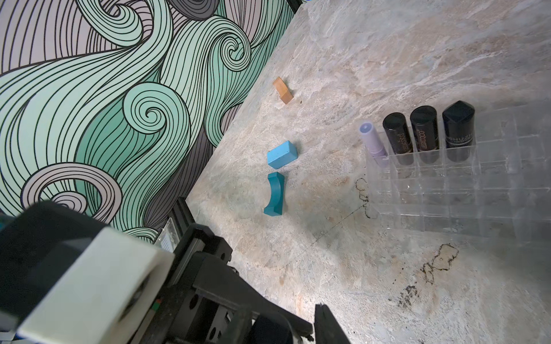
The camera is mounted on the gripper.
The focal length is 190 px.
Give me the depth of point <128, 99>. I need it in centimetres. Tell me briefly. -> Looks like 45 cm.
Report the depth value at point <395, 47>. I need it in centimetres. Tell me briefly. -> About 29 cm.
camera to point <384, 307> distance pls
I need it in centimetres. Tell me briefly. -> It's 22 cm away.
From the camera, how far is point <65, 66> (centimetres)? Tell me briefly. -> Estimated at 38 cm.
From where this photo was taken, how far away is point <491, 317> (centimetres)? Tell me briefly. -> Looks like 17 cm.
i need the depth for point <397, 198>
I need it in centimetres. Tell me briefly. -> Roughly 24 cm from the viewpoint.
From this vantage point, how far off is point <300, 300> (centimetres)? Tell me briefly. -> It's roughly 28 cm from the lens.
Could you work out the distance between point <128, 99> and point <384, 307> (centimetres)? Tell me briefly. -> My estimate is 61 cm.
